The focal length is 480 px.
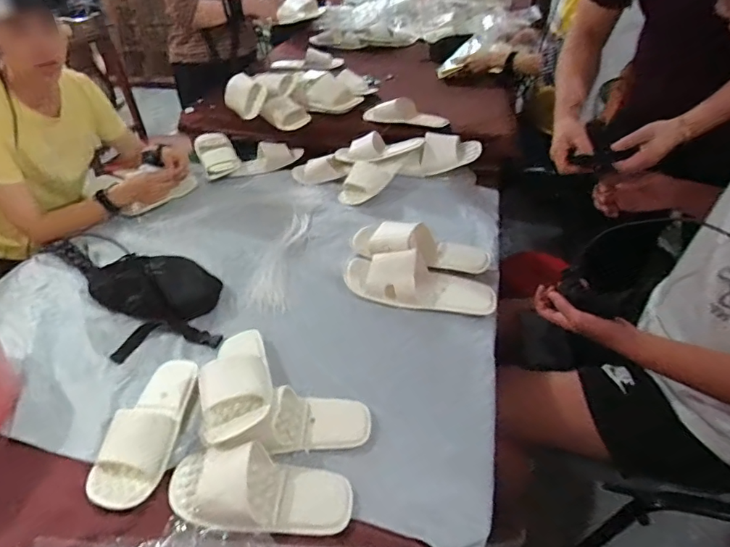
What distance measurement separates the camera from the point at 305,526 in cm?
57.2

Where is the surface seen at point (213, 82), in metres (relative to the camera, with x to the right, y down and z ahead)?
(-0.507, -0.637, 1.531)

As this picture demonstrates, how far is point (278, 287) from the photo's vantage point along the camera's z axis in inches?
34.64

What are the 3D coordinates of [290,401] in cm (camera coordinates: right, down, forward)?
(-11.0, 18.5, 68.7)

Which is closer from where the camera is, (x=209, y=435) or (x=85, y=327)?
(x=209, y=435)

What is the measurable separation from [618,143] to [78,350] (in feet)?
3.204

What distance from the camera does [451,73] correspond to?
142.0 cm

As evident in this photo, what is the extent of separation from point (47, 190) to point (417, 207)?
34.65 inches

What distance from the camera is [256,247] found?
985mm

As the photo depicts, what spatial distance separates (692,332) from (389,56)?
130.4 centimetres

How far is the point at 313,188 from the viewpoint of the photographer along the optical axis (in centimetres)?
112.2

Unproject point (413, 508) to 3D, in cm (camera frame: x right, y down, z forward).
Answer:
(5.9, 29.7, 61.7)

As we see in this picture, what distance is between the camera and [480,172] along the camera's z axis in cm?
120.1

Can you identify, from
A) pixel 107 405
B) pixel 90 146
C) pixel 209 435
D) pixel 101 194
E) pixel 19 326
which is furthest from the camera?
pixel 90 146

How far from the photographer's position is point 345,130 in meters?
1.237

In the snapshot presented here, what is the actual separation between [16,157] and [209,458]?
2.736ft

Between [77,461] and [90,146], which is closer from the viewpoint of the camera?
[77,461]

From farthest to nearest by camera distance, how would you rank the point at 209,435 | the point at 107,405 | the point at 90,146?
the point at 90,146 > the point at 107,405 > the point at 209,435

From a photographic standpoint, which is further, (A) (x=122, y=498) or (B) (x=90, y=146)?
(B) (x=90, y=146)

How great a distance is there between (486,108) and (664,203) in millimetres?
516

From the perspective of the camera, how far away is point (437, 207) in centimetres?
107.4

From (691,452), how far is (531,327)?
0.309 metres

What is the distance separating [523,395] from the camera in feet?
2.761
